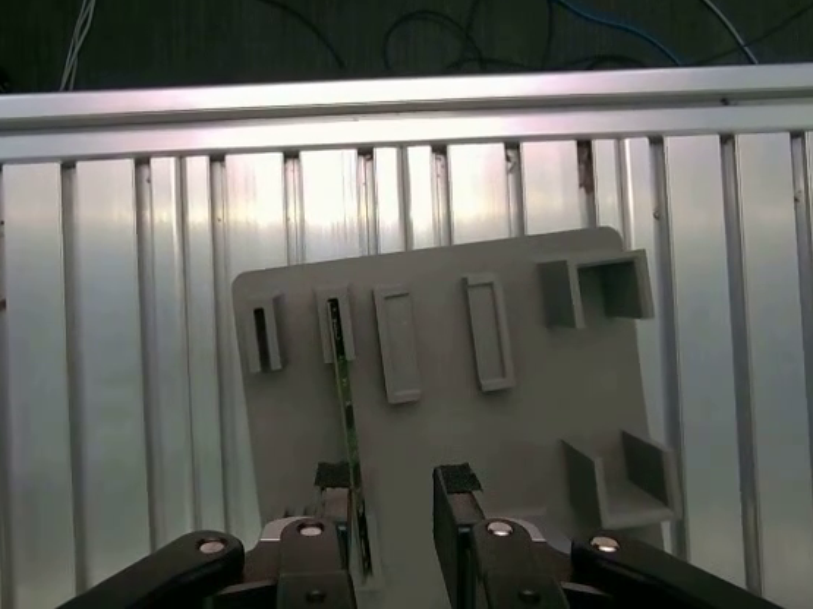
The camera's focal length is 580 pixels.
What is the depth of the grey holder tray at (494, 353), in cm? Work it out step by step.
Physical size ~ 20.5 cm
Opposite edges: (254, 451), (644, 400)
Apparent size = sqrt((644 - 254)**2 + (451 - 400)**2) = 393 px
Depth = focal length * physical size / apparent size = 580 * 20.5 / 393 = 30.3 cm
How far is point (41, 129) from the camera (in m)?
0.32
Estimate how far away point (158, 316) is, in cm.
30.8
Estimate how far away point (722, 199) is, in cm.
31.5
